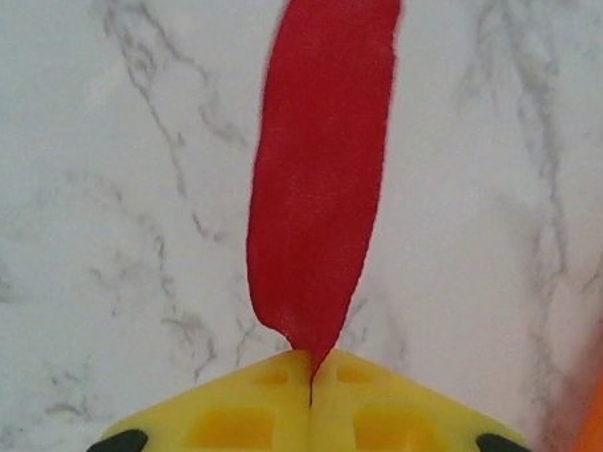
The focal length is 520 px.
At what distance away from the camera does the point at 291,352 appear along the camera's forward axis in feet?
0.29

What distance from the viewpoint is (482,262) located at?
0.23 m

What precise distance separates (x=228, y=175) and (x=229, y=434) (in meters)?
0.10

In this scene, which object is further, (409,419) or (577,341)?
(577,341)

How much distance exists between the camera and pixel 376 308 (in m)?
0.20

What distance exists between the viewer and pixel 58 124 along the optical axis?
14.0 cm

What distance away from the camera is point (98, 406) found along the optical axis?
16.1cm

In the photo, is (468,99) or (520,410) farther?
(520,410)

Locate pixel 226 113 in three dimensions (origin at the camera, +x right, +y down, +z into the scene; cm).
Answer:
(-2.3, -3.5, 16.1)

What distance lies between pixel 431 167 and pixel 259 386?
14.6 cm

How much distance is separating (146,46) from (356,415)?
0.391 feet

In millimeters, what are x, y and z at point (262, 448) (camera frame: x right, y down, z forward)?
(-5, 30, 71)

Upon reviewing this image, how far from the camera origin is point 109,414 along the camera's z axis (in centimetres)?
16.3

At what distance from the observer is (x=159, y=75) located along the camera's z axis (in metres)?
0.15

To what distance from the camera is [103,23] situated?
0.14m

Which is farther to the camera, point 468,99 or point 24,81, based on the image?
point 468,99

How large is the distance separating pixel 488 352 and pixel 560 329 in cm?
5.1
